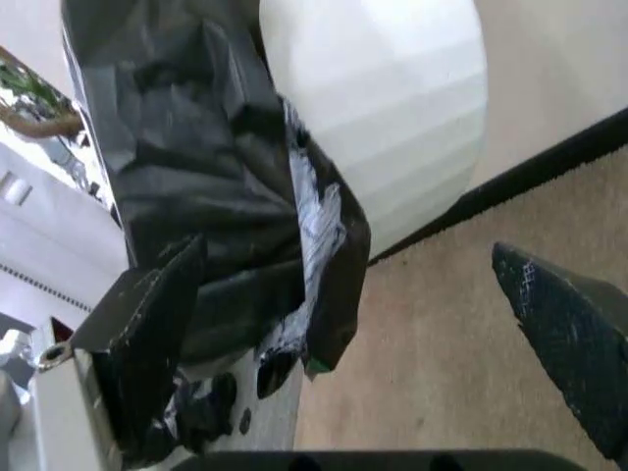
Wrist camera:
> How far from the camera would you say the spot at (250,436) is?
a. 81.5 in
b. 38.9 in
b
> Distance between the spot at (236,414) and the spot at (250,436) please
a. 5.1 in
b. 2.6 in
a
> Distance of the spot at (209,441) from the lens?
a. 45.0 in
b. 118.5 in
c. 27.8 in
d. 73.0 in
a
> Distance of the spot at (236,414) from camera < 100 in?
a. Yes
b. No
a
